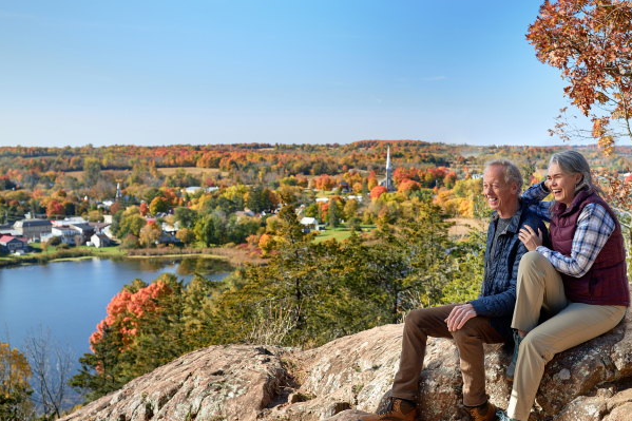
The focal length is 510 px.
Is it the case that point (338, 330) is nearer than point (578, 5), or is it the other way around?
point (578, 5)

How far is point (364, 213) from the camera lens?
65976mm

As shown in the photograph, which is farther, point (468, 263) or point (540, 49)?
point (468, 263)

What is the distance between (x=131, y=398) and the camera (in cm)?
585

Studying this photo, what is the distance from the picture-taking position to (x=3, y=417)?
52.3 feet

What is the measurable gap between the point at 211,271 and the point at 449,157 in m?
36.2

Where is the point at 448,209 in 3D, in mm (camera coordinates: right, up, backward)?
(8355, 50, -31493)

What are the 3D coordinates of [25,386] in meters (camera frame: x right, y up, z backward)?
(-12.05, -7.38, -21.78)

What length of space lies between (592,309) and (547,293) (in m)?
0.30

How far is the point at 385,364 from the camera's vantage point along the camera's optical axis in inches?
179

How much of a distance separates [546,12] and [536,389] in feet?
18.2

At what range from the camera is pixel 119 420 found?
5.63 metres

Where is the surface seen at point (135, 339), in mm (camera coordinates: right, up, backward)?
(-10228, -7370, -29465)

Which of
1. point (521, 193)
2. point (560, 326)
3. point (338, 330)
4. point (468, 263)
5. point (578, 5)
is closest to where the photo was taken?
point (560, 326)

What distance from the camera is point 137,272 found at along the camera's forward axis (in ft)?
261

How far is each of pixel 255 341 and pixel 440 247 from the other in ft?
59.2

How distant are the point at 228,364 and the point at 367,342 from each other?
1643mm

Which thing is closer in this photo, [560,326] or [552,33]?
[560,326]

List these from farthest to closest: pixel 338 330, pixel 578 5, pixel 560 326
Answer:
pixel 338 330 → pixel 578 5 → pixel 560 326

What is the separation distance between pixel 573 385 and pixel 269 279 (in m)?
18.4

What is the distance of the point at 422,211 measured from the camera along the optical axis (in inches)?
999

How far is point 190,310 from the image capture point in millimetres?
25261

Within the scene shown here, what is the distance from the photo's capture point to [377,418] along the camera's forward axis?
361 centimetres
